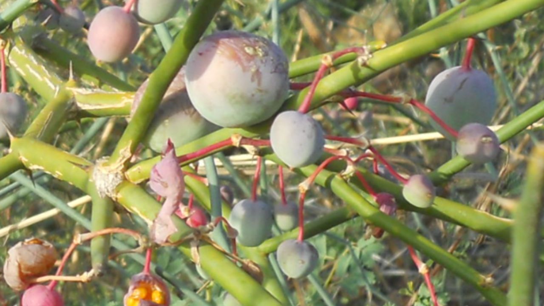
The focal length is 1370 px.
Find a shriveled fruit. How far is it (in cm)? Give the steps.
Pixel: (236, 78)
Edges: (185, 72), (287, 85)
Apparent size = √((287 − 185)² + (85 − 72)²) = 103 px
Actual size ≈ 1.5 cm
Depth = focal length × actual size ÷ apparent size = 1370 × 1.5 ÷ 103 = 20.0 cm
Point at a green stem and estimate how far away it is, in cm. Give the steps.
Pixel: (407, 236)
Edges: (304, 167), (505, 301)
Apparent size = √((505 − 304)² + (301 − 167)²) = 242 px
Actual size ≈ 4.0 cm
Depth = focal length × actual size ÷ apparent size = 1370 × 4.0 ÷ 242 = 22.6 cm
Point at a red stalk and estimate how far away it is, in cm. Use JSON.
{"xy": [433, 117], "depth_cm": 21.2}
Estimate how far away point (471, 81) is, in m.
0.226
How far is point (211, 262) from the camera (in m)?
0.194
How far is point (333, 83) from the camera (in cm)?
19.3
